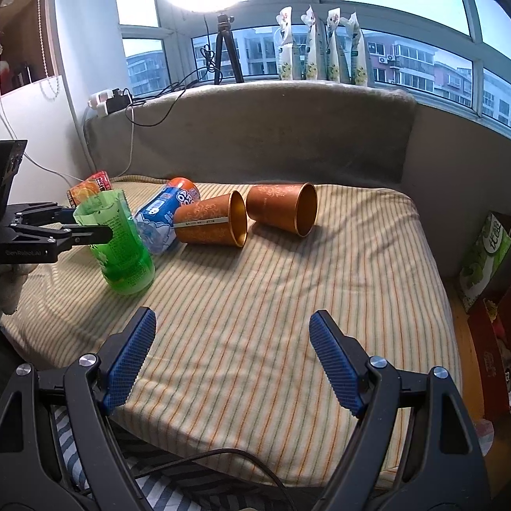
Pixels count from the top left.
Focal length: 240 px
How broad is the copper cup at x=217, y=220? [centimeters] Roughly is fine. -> 6 cm
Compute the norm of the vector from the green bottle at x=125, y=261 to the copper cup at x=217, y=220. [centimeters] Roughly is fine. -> 12 cm
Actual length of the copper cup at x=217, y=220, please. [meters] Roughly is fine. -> 0.10 m
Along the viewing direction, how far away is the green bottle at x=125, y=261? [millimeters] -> 249 mm
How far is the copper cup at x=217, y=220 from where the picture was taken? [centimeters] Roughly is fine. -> 29 cm
